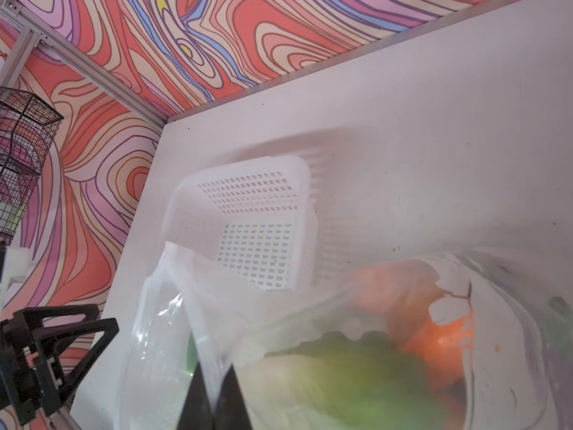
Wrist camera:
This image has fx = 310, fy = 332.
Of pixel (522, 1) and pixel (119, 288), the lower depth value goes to pixel (522, 1).
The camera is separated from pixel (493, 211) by thirty-eight centimetres.
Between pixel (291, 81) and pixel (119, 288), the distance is fifty-eight centimetres.
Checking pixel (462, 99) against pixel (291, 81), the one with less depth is pixel (462, 99).
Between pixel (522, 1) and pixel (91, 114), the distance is eighty-three centimetres.
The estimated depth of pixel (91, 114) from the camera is seventy-one centimetres.
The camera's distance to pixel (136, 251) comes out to seventy centimetres.
